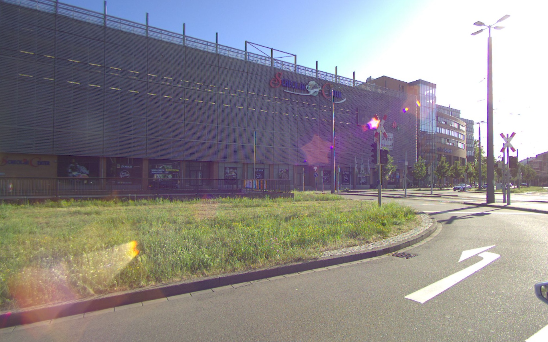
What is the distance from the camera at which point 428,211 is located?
43.5 feet

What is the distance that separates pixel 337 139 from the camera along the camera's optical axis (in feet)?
198

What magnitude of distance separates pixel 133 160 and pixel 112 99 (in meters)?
8.61

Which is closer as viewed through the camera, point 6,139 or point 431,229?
point 431,229

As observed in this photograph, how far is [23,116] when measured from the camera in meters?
34.0

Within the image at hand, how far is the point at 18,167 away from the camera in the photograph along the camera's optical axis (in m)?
34.2

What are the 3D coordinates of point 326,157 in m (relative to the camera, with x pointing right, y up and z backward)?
(10.54, 3.14, -58.94)

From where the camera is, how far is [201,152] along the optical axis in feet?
148

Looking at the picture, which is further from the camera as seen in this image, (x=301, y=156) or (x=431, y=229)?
(x=301, y=156)

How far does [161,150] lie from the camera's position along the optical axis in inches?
1652

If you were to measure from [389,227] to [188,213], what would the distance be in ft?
24.4

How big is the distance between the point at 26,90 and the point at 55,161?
866 centimetres

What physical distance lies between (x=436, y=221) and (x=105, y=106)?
42241 millimetres

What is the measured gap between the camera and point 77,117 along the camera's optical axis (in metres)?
36.8

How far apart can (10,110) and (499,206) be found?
1910 inches

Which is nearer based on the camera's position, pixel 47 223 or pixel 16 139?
pixel 47 223

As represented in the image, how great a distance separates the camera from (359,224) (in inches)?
313

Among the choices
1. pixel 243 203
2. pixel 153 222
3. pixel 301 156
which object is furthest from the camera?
pixel 301 156

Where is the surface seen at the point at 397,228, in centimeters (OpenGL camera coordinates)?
(351, -153, -812)

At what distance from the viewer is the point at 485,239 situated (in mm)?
7300

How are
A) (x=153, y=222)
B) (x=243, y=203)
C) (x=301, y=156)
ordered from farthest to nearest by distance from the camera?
(x=301, y=156)
(x=243, y=203)
(x=153, y=222)

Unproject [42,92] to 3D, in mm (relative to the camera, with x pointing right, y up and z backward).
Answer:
(-29300, 9767, -35262)

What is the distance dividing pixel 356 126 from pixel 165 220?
60240 millimetres
